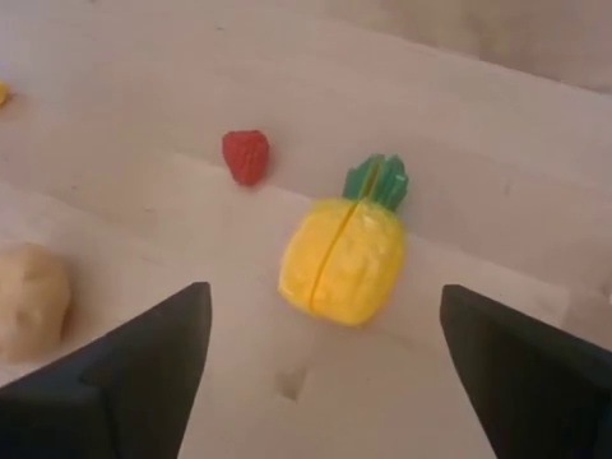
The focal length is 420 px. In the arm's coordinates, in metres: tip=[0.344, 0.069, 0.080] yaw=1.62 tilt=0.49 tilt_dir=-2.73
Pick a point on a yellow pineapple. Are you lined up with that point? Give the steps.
Yellow pineapple: pixel (343, 256)
Where the gripper would land: (347, 288)
Error right in the picture ≈ -0.001 m
Error up in the picture ≈ 0.012 m
Picture right, in the arm's axes = (cos(yaw), sin(yaw)) = (cos(1.62), sin(1.62)) = (-0.049, 0.999)
Picture up, in the arm's axes = (-sin(yaw), cos(yaw)) = (-0.999, -0.049)
Move = error right × picture right + error up × picture up = -0.001 × (-0.049, 0.999) + 0.012 × (-0.999, -0.049) = (-0.012, -0.002) m
New position = tip + move = (0.344, 0.069) + (-0.012, -0.002) = (0.332, 0.067) m
Length of the move = √((-0.012)² + (-0.002)²) = 0.012 m
Lined up (within 0.02 m)? 0.012 < 0.02, so yes
